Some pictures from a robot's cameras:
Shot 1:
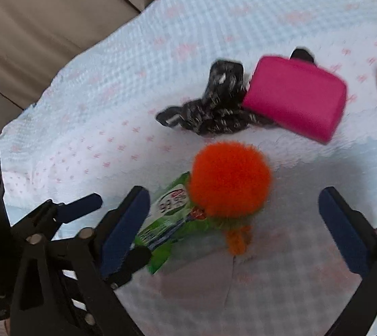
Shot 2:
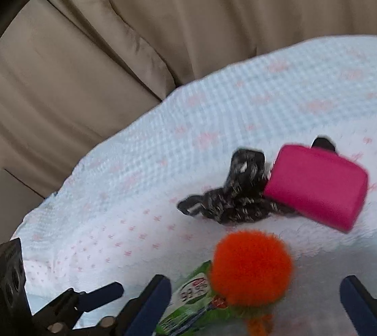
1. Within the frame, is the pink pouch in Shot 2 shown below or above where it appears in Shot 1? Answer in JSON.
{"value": "below"}
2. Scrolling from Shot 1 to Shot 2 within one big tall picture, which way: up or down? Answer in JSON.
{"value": "up"}
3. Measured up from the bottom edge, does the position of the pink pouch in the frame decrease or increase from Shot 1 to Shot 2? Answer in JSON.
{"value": "decrease"}
